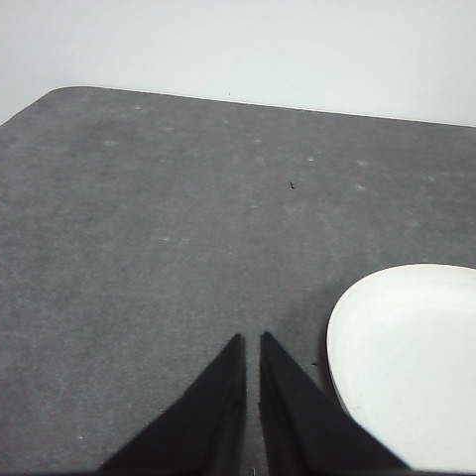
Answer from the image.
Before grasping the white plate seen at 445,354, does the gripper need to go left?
No.
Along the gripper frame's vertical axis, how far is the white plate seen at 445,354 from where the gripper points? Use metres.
Down 0.103 m.
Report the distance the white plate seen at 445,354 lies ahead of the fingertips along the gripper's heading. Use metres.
Around 0.144 m.
